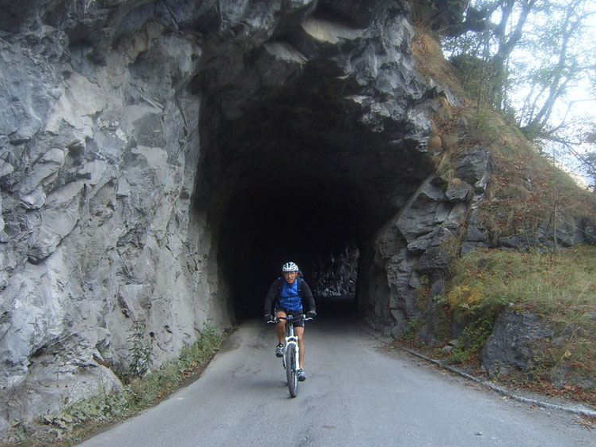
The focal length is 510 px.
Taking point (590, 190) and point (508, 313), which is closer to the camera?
point (508, 313)

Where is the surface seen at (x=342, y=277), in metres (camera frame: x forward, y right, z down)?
(35.73, 3.13, 3.78)

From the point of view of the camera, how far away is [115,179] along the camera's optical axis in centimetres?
767

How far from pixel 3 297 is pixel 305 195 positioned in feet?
49.9

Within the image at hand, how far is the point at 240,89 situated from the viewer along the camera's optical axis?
11.2 metres

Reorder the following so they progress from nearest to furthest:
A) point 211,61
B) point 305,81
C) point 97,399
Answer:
point 97,399, point 211,61, point 305,81

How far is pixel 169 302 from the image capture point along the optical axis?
10069 mm

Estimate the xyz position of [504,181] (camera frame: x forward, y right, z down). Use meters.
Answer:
(13.17, 5.41, -1.10)

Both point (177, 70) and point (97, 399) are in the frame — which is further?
point (177, 70)

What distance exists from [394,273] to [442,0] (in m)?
9.41

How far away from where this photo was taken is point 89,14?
20.7 feet

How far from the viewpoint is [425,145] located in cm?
1375

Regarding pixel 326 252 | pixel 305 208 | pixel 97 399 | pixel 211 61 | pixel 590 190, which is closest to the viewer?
pixel 97 399

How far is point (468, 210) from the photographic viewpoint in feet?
42.2

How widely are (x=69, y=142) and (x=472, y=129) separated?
11.4m

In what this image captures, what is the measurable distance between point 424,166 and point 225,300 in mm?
7222

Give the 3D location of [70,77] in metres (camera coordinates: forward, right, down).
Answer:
(6.64, -2.98, -1.91)

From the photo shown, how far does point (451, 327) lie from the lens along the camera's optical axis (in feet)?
34.3

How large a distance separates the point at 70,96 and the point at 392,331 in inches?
397

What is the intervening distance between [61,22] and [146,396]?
16.0 feet

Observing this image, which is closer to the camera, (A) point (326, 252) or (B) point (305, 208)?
(B) point (305, 208)

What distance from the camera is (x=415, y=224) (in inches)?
547

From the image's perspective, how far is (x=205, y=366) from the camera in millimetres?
9857
